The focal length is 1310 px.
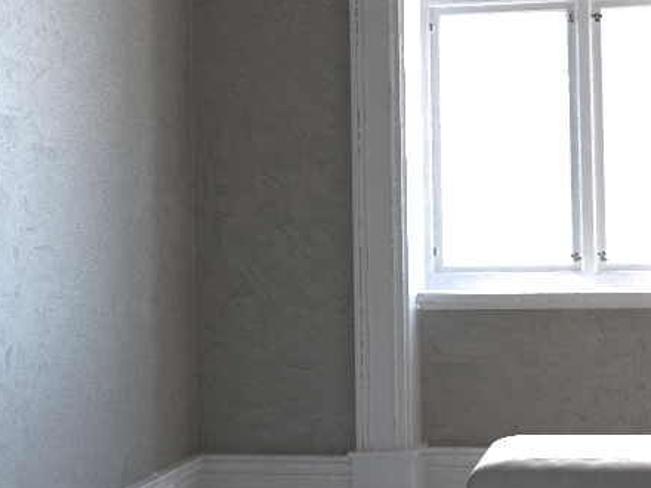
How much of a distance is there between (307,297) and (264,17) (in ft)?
3.69

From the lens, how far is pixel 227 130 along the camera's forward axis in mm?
5224

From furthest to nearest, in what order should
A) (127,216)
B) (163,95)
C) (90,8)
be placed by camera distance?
(163,95), (127,216), (90,8)

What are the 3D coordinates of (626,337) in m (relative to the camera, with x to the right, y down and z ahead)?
(1.17, 0.37, 5.07)

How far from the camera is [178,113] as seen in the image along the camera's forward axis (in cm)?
511

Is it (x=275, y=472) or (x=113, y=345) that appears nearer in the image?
(x=113, y=345)

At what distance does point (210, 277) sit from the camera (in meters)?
5.25

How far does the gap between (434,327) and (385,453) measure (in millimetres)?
556

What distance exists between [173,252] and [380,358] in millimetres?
888

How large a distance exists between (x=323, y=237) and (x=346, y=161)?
0.31 m

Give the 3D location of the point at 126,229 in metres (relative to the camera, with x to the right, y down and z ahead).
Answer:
(-0.69, -0.05, 4.61)

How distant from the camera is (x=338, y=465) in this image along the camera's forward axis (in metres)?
5.08

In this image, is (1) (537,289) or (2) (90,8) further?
(1) (537,289)

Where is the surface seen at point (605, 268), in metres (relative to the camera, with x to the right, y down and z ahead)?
(1.14, 0.10, 5.26)

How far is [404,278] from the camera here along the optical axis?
5.05m

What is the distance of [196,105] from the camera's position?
526cm

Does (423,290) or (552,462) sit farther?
(423,290)

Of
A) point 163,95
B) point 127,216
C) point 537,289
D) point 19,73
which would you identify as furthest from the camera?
point 537,289

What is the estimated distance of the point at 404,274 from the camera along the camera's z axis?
5055 millimetres

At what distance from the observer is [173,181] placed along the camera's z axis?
5.06 metres

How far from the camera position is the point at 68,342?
416 centimetres

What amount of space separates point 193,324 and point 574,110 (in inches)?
69.4

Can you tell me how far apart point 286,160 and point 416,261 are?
2.14ft
